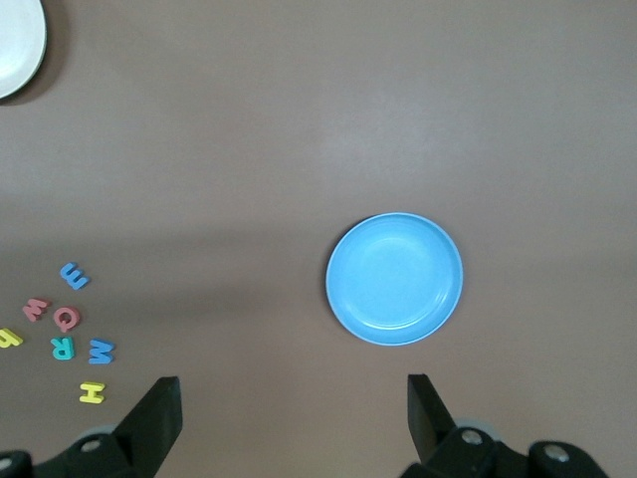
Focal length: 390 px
Work out which of pixel (614, 28) and pixel (422, 406) is closer to the camera.

pixel (422, 406)

Work out which of pixel (508, 456) and pixel (381, 156) is closer to the camera.

pixel (508, 456)

From this vantage point, how far off is pixel (610, 357) (cm)? Number only.

60.8

Camera distance of pixel (281, 407) (cm)? Number only.

60.3

How much distance lies between pixel (614, 28) and pixel (422, 406), point to point (cm)? Number only.

65.5

Estimate how far pixel (610, 357) lies from pixel (200, 344) in the physical scene. Report lengths in cm. Number only.

64.5

